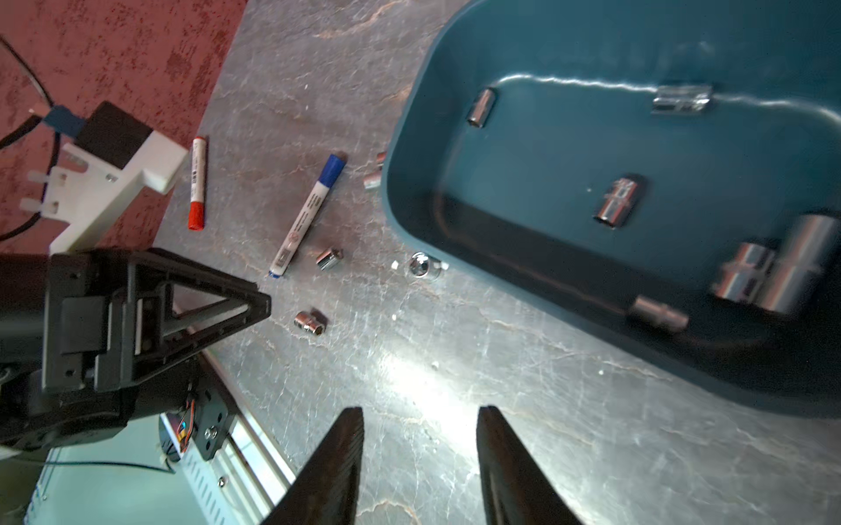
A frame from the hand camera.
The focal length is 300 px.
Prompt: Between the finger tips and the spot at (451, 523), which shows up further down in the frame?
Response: the spot at (451, 523)

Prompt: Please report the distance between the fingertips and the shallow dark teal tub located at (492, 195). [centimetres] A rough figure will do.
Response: 18 centimeters

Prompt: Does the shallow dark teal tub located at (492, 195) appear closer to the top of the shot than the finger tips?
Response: yes

